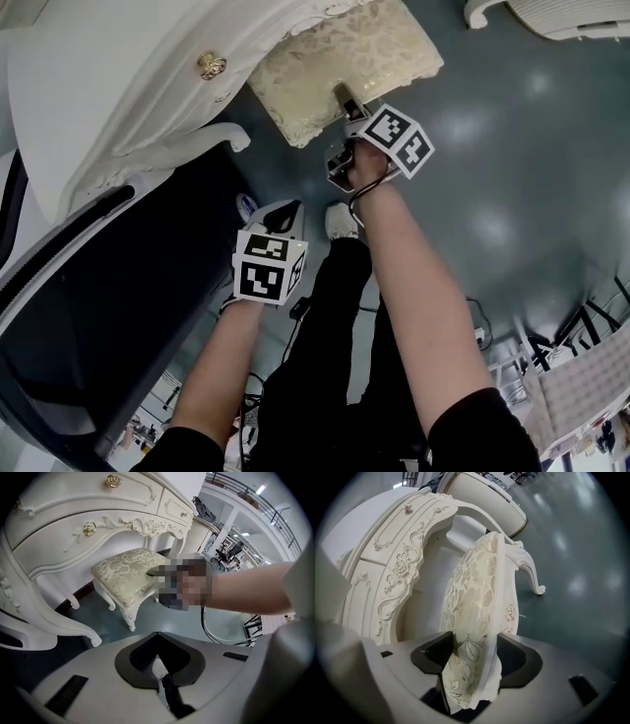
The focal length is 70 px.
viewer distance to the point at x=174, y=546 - 674 millimeters
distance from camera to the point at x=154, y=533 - 254 millimeters
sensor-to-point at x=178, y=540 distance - 551 millimeters
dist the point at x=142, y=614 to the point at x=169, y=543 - 1361 millimeters
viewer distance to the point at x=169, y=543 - 1211 millimeters
